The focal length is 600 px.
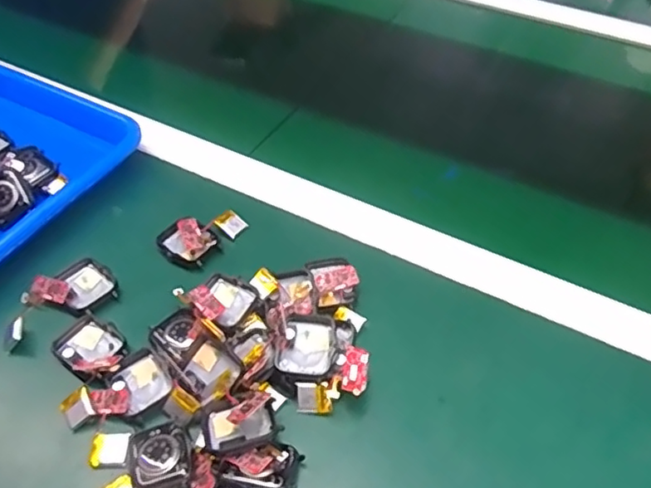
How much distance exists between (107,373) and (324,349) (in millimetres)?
143

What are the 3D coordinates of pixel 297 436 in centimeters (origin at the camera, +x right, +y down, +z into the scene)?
(-1.7, 12.0, 37.4)

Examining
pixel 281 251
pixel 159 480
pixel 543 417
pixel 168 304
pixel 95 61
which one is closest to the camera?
pixel 159 480

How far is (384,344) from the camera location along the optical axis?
424 mm

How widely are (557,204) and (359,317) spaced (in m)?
0.20

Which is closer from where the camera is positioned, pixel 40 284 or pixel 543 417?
pixel 543 417

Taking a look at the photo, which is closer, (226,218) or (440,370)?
(440,370)

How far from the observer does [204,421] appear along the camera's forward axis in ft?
1.20

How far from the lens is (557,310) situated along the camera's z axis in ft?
1.42

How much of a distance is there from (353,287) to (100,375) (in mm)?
183

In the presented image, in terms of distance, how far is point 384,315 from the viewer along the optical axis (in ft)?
1.44

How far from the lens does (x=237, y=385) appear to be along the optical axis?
0.37 metres

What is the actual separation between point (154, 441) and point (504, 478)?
0.21 m

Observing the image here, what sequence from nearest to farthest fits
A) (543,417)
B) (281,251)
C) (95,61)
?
(543,417) → (281,251) → (95,61)

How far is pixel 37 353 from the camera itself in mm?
419

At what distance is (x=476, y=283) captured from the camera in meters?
0.45

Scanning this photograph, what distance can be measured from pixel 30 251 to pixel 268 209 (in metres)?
0.19

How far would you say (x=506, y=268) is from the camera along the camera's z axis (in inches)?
18.06

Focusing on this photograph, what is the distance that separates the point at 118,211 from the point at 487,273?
0.995 feet

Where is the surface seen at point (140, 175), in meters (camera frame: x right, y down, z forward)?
(-0.163, -0.060, 0.530)

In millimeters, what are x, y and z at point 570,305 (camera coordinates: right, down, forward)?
(178, 45, 435)

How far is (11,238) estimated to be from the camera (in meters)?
0.44
